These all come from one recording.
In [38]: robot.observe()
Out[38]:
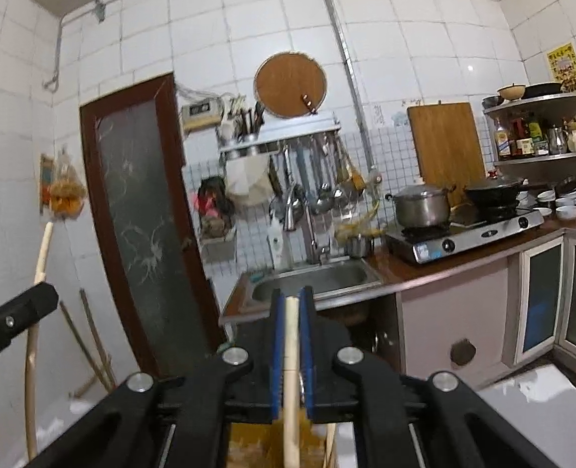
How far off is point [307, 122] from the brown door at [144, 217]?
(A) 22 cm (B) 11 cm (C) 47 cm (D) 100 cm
(D)
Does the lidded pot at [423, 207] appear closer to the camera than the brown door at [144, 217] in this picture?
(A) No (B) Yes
(B)
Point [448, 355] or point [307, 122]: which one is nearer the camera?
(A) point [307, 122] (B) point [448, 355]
(B)
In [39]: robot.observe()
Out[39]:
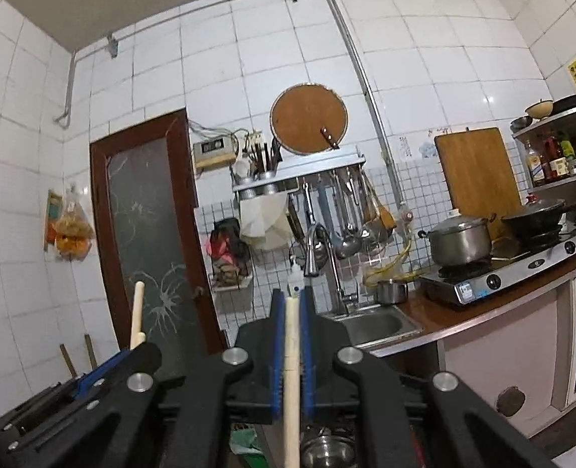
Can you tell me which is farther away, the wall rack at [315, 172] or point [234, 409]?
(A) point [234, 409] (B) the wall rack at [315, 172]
(B)
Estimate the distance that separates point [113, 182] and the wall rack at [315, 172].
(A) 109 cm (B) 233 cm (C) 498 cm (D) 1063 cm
(A)
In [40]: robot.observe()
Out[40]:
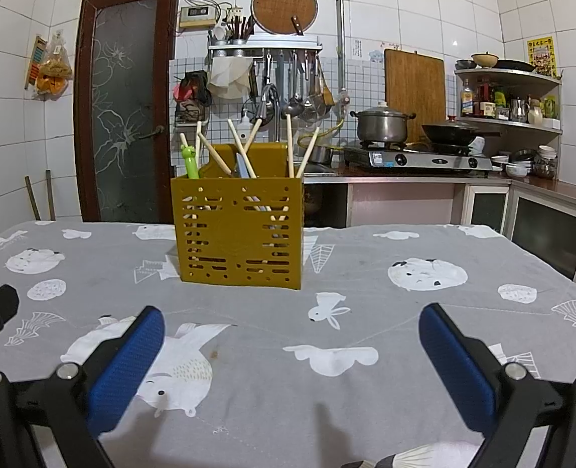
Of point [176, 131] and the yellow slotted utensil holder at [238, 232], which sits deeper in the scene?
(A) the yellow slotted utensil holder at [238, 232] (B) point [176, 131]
(B)
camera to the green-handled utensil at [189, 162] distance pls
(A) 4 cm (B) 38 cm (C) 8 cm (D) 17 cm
(B)
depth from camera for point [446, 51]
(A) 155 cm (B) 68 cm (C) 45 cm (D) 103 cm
(A)
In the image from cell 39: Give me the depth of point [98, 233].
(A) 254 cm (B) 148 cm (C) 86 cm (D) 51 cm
(B)
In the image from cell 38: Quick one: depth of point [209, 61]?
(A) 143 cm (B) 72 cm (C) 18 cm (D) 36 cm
(A)
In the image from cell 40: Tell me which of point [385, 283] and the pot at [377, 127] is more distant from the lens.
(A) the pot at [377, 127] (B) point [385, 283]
(A)
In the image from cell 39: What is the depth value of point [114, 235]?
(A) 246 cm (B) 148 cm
(B)
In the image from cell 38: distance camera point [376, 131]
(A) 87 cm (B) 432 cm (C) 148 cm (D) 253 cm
(C)
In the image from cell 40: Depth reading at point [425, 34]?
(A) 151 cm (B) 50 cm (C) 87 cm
(A)
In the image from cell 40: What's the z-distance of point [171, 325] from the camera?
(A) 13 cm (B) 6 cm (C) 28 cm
(C)
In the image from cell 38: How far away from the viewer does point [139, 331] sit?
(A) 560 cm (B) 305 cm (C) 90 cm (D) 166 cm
(D)
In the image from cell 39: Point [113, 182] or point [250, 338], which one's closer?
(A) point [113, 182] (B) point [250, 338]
(B)
